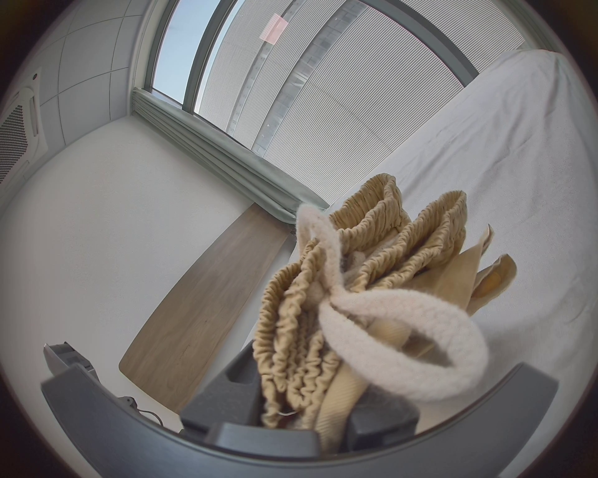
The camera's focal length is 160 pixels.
Between the point at (180,362) and the point at (220,140), the lens is nearest to the point at (180,362).
Measured from the camera, the point at (281,129) is 1011 mm away.
The point at (289,210) is farther from the camera than the point at (187,334) by 592 mm.
The distance between the lens and the point at (159,153) is 1079 mm.
From the lens, the point at (269,97) is about 881 mm away.
Between the point at (289,210) and the point at (159,153), the distance is 1335 mm.
